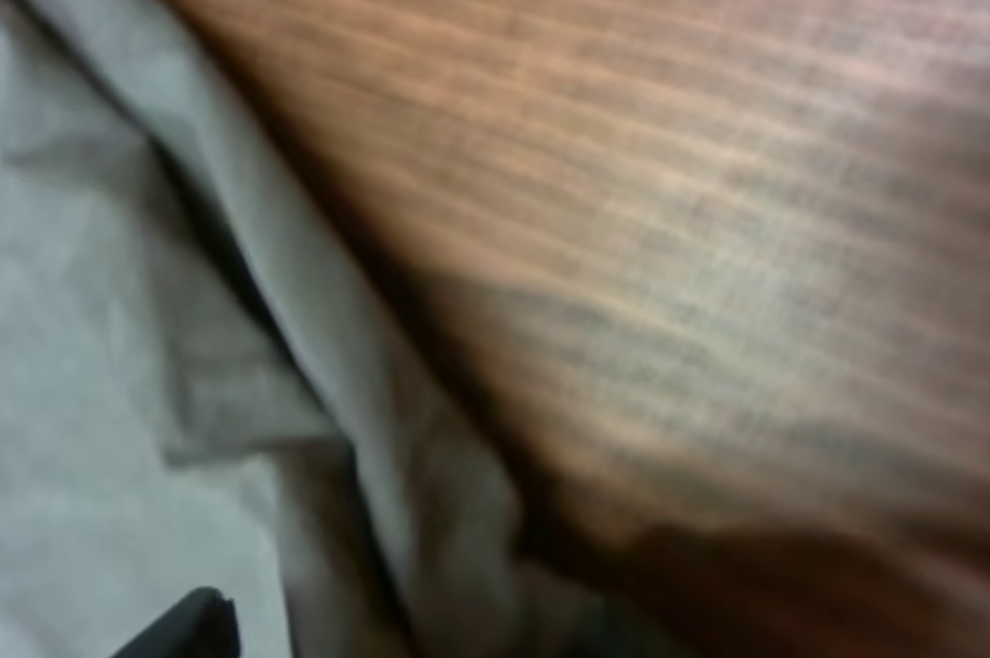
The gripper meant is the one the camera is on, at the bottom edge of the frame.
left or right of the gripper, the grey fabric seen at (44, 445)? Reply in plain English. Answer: Relative to my fingers, the grey fabric seen at (44, 445) is on my left.
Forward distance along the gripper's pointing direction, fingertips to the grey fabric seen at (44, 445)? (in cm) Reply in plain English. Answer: In the pointing direction, the distance still to close between the jaws and the grey fabric seen at (44, 445) is 8.8 cm.
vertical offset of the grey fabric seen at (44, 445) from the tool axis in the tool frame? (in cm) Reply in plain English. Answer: The up/down move of the end effector in its own frame that lines it up with the grey fabric seen at (44, 445) is 2.9 cm down.
